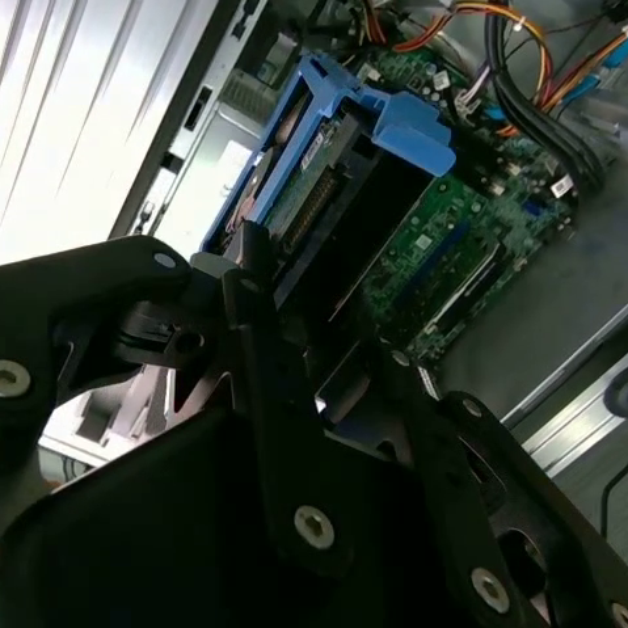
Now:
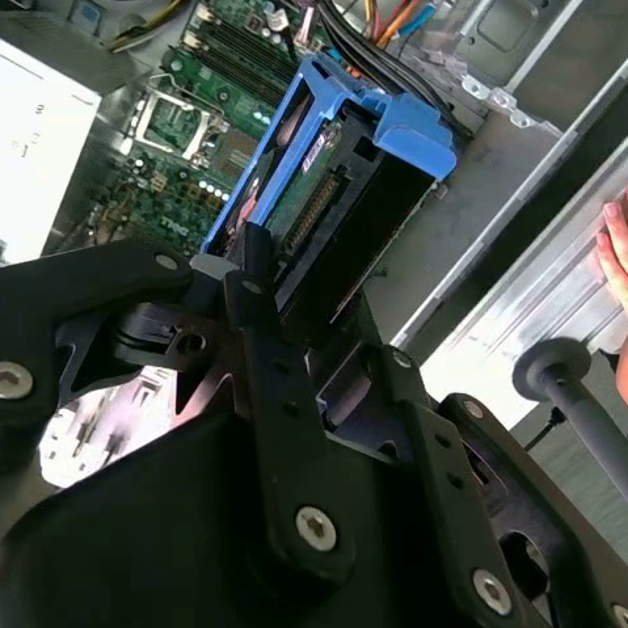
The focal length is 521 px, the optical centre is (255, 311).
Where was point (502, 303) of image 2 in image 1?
hidden
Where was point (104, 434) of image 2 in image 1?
hidden
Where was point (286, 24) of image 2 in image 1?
[447, 84]
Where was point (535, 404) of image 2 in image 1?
[622, 420]
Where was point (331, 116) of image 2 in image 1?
moved
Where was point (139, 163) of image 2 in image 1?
hidden
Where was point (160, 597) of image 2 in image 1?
on the gripper
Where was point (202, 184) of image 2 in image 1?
hidden
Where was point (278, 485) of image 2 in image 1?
on the gripper
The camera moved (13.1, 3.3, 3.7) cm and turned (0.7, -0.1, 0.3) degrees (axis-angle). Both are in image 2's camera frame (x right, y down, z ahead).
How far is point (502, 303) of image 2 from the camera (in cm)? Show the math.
Match in image 1: hidden, so can't triangulate
Depth: about 52.7 cm
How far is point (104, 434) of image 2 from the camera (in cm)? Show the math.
Match in image 1: hidden, so can't triangulate
Depth: about 61.3 cm
